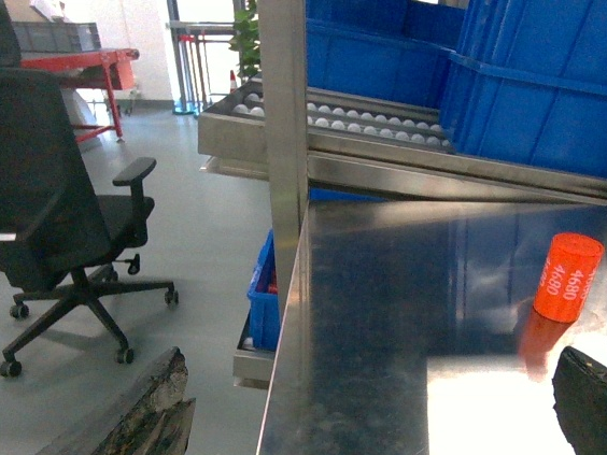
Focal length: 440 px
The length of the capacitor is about 9.5cm.
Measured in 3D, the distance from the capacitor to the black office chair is 139.3cm.
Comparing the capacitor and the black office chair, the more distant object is the black office chair.
